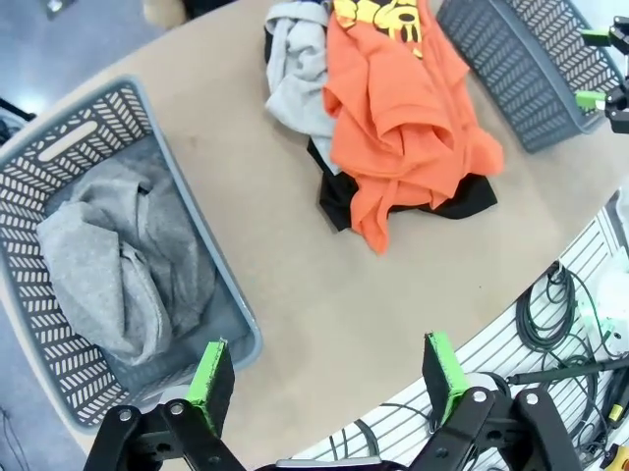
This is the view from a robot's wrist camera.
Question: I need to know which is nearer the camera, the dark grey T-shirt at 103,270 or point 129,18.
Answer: dark grey T-shirt at 103,270

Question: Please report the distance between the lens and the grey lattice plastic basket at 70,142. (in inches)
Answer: 13.6

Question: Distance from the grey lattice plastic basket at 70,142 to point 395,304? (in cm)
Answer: 44.7

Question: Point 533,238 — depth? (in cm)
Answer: 46.3

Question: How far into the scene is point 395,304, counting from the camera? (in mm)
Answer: 430

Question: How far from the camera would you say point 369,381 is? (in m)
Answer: 0.416

